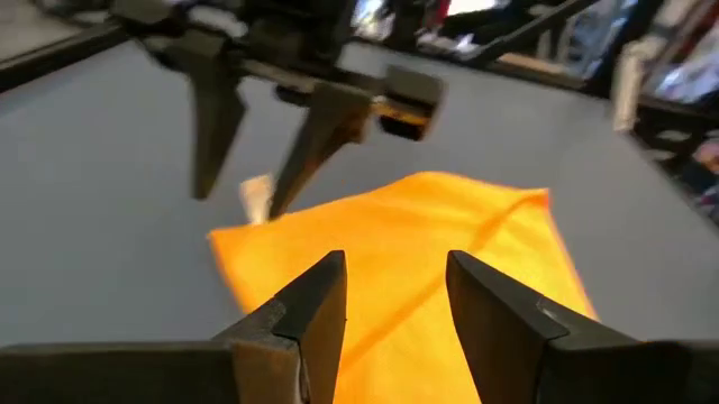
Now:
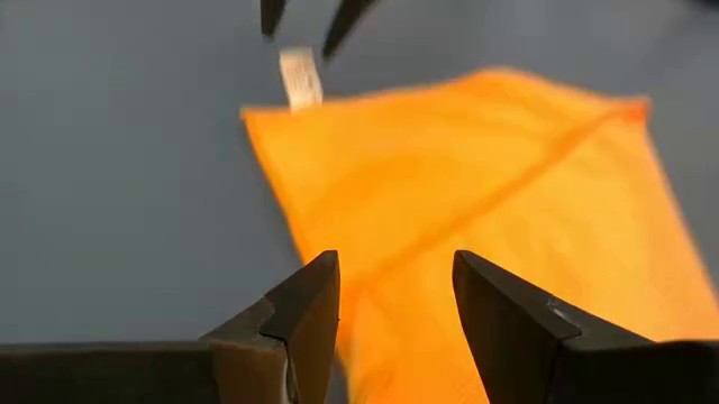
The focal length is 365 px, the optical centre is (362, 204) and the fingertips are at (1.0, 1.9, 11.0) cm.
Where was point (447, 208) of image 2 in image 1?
[391, 300]
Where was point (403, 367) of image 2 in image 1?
out of view
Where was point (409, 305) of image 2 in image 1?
[362, 395]
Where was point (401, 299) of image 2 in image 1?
[355, 390]
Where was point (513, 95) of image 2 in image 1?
[441, 191]
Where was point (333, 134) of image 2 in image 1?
[290, 238]
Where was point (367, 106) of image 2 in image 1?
[321, 210]
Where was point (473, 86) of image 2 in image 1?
[407, 186]
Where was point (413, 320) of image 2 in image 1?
out of view
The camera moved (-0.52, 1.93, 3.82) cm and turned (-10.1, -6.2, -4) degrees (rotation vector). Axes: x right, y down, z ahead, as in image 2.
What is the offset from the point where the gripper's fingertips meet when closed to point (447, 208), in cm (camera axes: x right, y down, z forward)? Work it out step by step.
Match in image 1: (391, 300)
Lens distortion: small
With the camera's turn undone = (391, 300) rotated by (10.1, 6.2, 4) degrees = (425, 238)
Parallax in y = 238 - 208 = 30 px
Pixels from centre = 238 - 204 = 34 px
Depth = (focal length * move down - pixels from centre * move ahead) / parallax = (365 * 1.93 - 34 * 3.82) / 30 = (704.45 - 129.88) / 30 = 574.57 / 30 = 19.2 cm
Right of the camera = (x - centre x) * depth / focal length = (447 - 362) * 19.2 / 365 = 4.5 cm
Down from the camera = (y - centre y) * depth / focal length = (208 - 204) * 19.2 / 365 = 0.2 cm
From the fingertips = (right, down, depth) - fingertips = (4.5, 0.2, 19.2) - (1.0, 1.9, 11.0) = (3.5, -1.7, 8.2) cm
Would closing now pinch that exact spot? no
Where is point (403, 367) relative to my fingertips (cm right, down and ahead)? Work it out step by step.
Match in image 1: out of view, so can't triangulate
Depth ≈ 14.2 cm
Right of the camera = (x - centre x) * depth / focal length = (403 - 362) * 14.2 / 365 = 1.6 cm
Down from the camera = (y - centre y) * depth / focal length = (367 - 204) * 14.2 / 365 = 6.3 cm
From the fingertips = (right, down, depth) - fingertips = (1.6, 6.3, 14.2) - (1.0, 1.9, 11.0) = (0.6, 4.4, 3.2) cm
Would closing now pinch that exact spot? no
